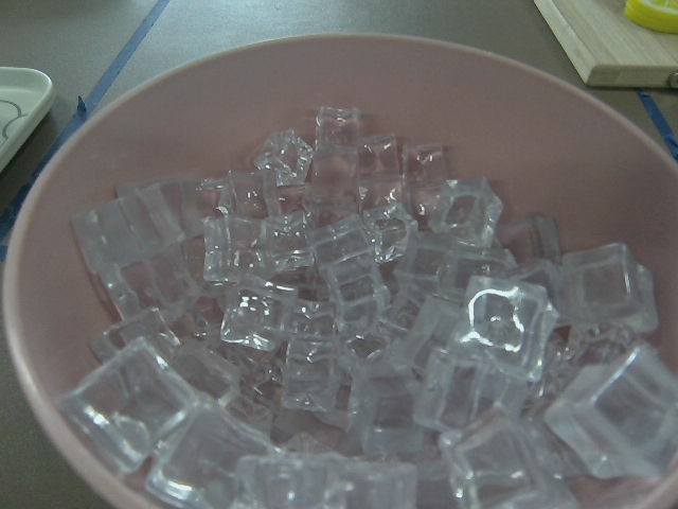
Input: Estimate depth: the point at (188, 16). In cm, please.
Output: About 43 cm
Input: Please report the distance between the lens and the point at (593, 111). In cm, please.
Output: About 18 cm
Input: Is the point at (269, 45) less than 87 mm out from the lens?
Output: No
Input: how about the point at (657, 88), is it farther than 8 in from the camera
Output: Yes
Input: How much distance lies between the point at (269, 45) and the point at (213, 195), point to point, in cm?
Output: About 7 cm
